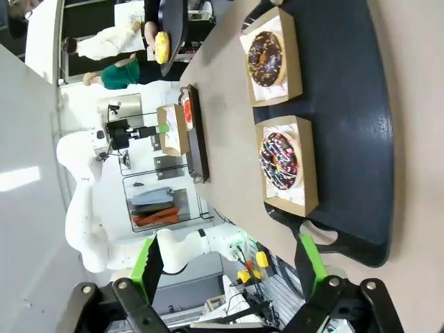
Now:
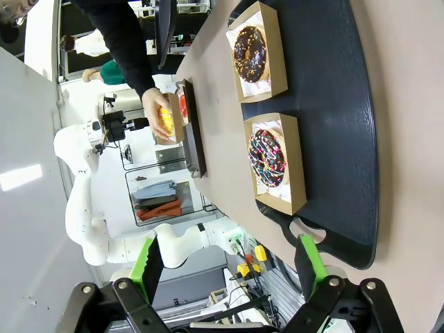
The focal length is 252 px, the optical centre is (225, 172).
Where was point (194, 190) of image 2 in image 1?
[192, 197]
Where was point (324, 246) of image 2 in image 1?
[336, 247]
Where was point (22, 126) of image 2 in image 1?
[21, 127]
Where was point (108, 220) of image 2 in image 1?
[104, 226]
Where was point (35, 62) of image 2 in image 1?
[35, 63]
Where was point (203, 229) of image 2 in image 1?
[204, 234]
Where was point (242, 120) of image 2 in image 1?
[253, 124]
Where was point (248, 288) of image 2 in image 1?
[247, 294]
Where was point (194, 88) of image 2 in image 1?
[199, 94]
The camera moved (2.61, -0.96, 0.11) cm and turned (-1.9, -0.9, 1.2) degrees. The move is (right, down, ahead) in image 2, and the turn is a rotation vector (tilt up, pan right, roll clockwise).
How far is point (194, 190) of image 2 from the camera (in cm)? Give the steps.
Match in image 1: (192, 197)
Lens distortion: small
Corrected for the turn = (192, 197) rotated by (1.9, 0.9, -1.2) degrees = (197, 189)
Disparity in x = 197 − 194 = 3 px, too small to triangulate
Depth ≈ 454.4 cm
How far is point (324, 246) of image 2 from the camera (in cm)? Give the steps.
Match in image 1: (336, 247)
Lens distortion: too large to triangulate
Depth ≈ 30.2 cm
